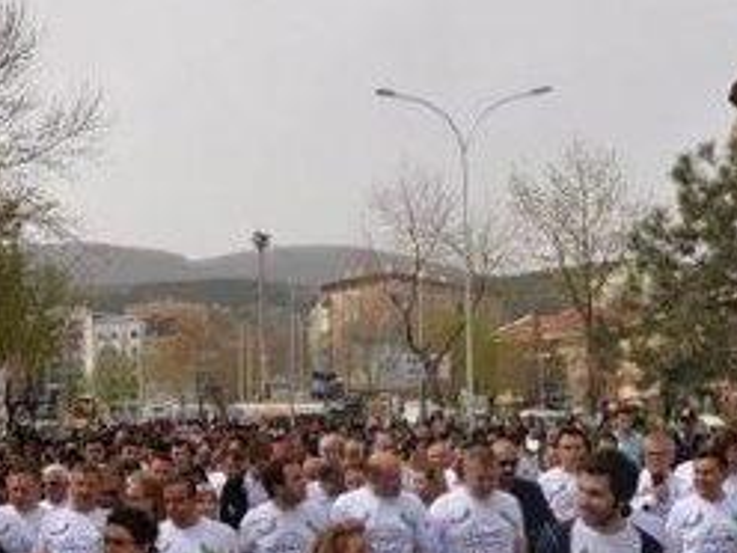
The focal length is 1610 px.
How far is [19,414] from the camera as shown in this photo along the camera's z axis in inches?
2180

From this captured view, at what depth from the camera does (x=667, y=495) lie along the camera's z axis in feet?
38.0

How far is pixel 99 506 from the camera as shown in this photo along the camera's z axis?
35.2 feet

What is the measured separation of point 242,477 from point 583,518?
793cm

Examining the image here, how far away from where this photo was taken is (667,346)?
3760 centimetres

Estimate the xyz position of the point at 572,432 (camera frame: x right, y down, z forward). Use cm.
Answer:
(135, 105, 1098)

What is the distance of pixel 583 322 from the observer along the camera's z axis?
49.5m

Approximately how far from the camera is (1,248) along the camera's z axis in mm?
40105

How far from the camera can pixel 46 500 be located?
12.1 metres

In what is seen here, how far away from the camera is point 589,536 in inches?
305

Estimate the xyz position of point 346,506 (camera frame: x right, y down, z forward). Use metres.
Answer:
(-0.14, 1.45, 10.10)

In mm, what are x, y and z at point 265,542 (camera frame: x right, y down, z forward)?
(-604, 1574, 9446)

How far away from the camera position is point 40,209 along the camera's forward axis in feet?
114

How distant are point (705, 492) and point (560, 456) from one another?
240cm
